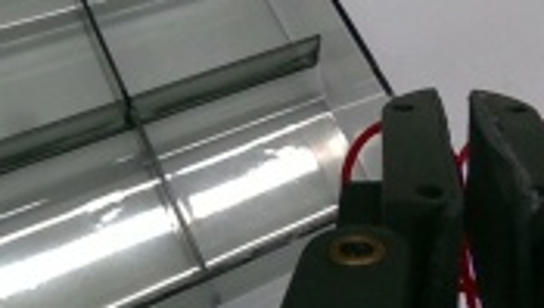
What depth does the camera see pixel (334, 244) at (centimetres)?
7 cm
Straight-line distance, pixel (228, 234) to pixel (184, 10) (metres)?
0.08 m
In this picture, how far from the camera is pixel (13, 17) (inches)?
9 in
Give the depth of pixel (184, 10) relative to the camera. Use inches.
9 in
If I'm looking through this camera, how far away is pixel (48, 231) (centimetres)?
20 cm
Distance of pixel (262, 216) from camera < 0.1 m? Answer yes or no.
no
